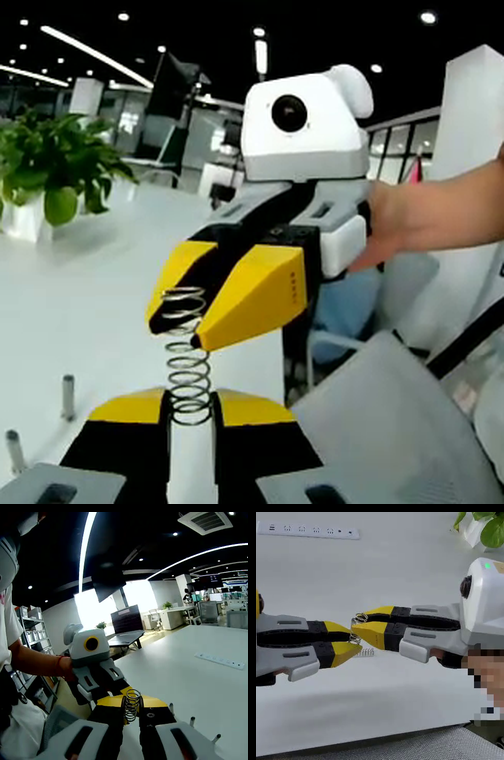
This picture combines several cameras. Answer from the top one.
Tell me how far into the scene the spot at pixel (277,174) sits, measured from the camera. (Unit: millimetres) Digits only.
201

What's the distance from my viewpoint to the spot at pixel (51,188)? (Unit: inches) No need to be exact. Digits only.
21

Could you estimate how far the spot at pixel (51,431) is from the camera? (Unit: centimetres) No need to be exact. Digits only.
23

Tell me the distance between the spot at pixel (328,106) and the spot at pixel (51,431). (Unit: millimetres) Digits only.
349

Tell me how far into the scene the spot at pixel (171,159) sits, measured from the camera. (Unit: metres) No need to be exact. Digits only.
1.89

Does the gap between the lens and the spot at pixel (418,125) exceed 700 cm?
No

